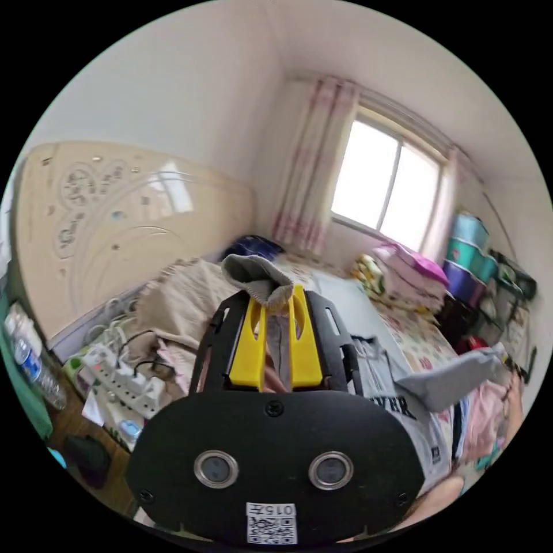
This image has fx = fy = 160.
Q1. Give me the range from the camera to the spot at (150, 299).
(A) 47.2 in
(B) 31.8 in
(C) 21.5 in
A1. C

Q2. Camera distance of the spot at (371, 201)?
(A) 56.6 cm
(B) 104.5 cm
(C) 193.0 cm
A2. C

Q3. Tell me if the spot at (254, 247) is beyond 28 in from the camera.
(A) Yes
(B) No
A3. A

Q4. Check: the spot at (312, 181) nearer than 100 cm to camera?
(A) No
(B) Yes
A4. A

